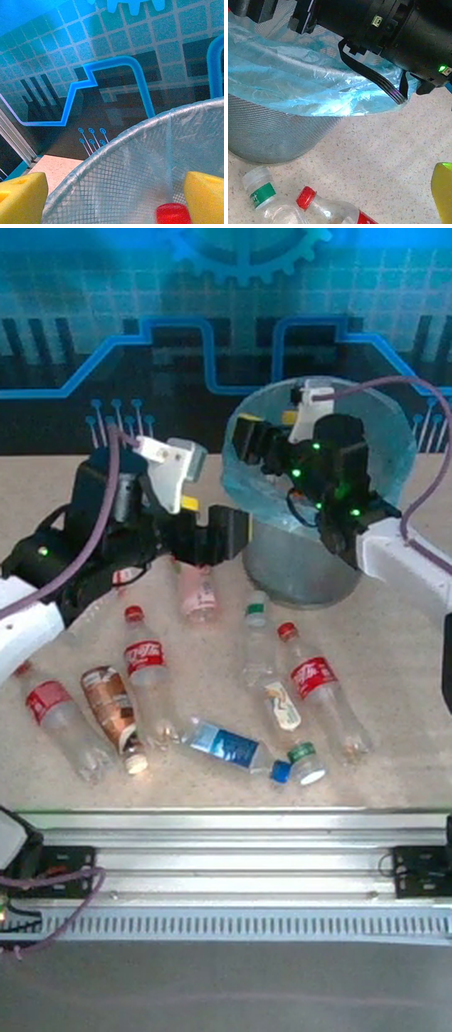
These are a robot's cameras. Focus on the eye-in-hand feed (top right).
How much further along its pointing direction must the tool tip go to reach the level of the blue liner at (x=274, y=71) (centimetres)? 8.9
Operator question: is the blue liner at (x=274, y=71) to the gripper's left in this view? Yes
